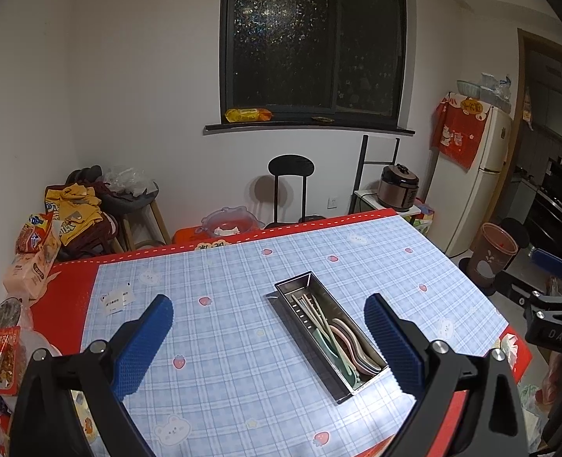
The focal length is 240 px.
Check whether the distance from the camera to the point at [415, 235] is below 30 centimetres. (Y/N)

N

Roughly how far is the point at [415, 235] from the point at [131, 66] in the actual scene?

146.2 centimetres

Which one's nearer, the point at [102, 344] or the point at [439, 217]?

the point at [102, 344]

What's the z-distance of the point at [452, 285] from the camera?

55.9 centimetres

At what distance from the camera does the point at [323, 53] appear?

120.6 centimetres

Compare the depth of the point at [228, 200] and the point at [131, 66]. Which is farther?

the point at [228, 200]

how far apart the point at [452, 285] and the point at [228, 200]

124.1 centimetres

